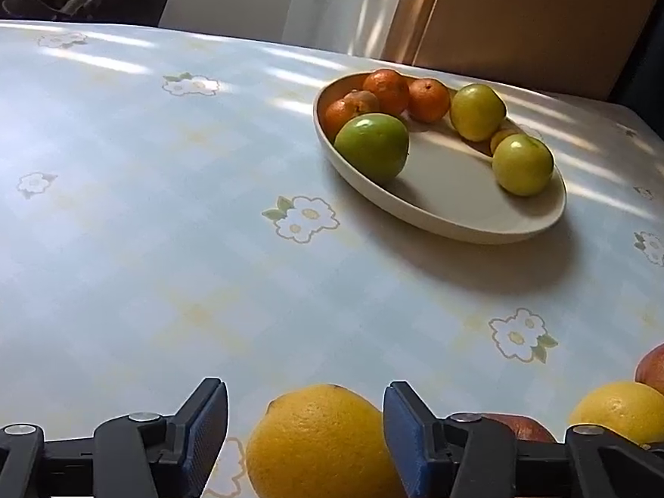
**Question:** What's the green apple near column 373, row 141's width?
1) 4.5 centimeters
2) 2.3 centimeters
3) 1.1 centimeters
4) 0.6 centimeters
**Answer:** 1)

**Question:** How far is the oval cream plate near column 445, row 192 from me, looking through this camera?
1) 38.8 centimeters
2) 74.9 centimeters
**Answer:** 1)

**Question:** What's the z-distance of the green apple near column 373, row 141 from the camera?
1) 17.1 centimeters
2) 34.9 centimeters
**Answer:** 2)

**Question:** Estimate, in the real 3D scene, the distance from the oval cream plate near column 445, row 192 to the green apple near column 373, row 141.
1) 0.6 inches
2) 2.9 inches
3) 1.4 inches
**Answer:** 2)

